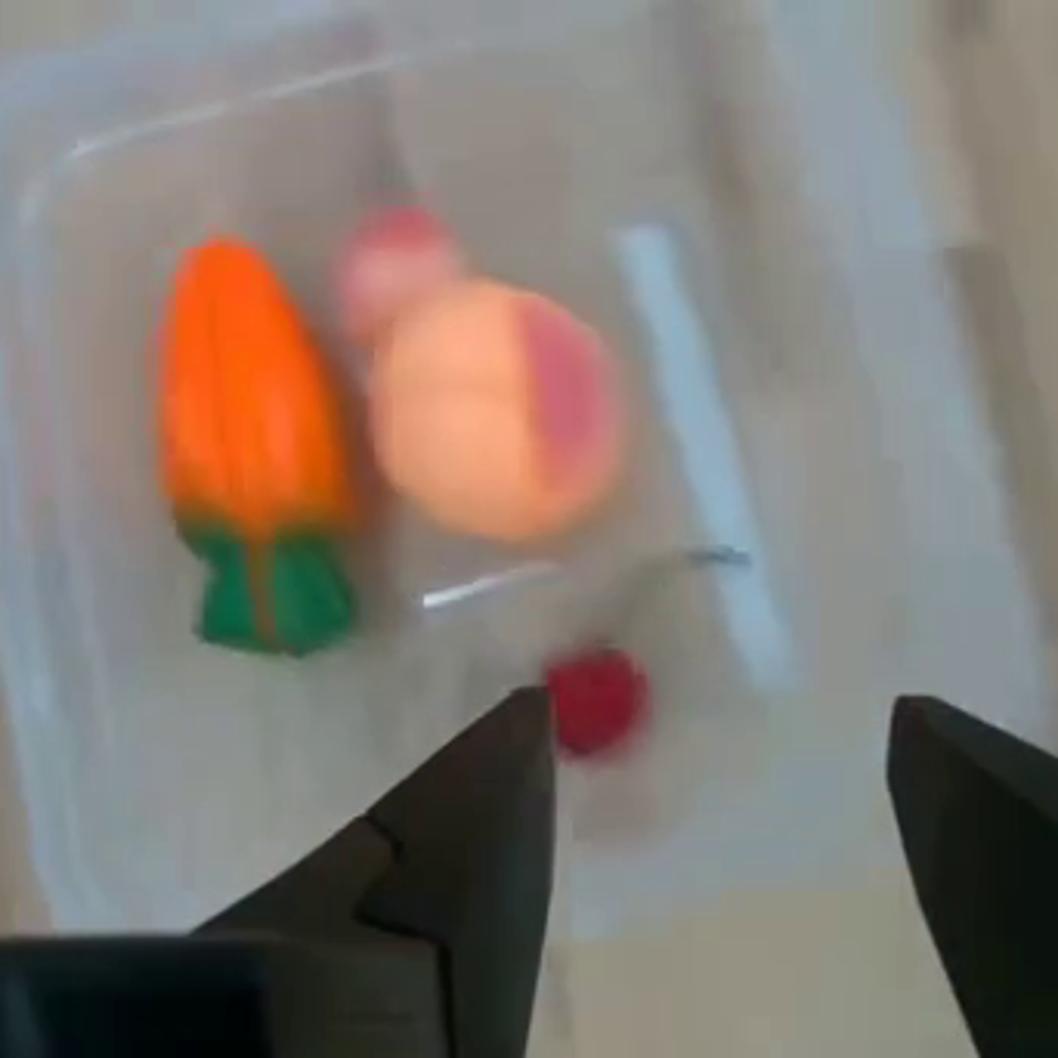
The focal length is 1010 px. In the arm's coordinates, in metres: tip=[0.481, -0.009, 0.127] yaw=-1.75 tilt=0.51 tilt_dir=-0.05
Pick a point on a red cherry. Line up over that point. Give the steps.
Red cherry: at (598, 682)
Spot straight below the gripper: (699, 719)
Error right in the picture: about -0.023 m
Error up in the picture: about 0.008 m
Picture right, in the arm's axes = (cos(yaw), sin(yaw)) = (cos(-1.75), sin(-1.75)) = (-0.178, -0.984)
Picture up, in the arm's axes = (-sin(yaw), cos(yaw)) = (0.984, -0.178)
Move = error right * picture right + error up * picture up = -0.023 * (-0.178, -0.984) + 0.008 * (0.984, -0.178) = (0.012, 0.021) m
Goal = tip + move = (0.481, -0.009) + (0.012, 0.021) = (0.493, 0.012) m
Distance to move = sqrt(0.012^2 + 0.021^2) = 0.024 m
Already lined up (within 0.02 m)? 0.024 >= 0.02, so no
